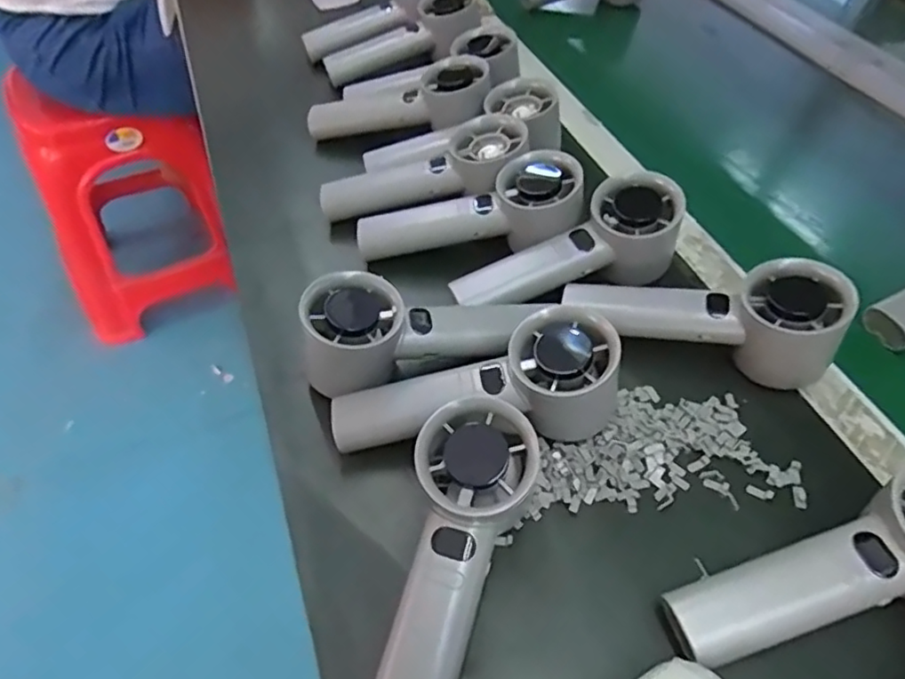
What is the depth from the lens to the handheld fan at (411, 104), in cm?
51.6
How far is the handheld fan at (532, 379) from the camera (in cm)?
33.0
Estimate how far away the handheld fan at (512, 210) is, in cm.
42.5
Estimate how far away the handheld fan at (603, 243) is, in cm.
40.5
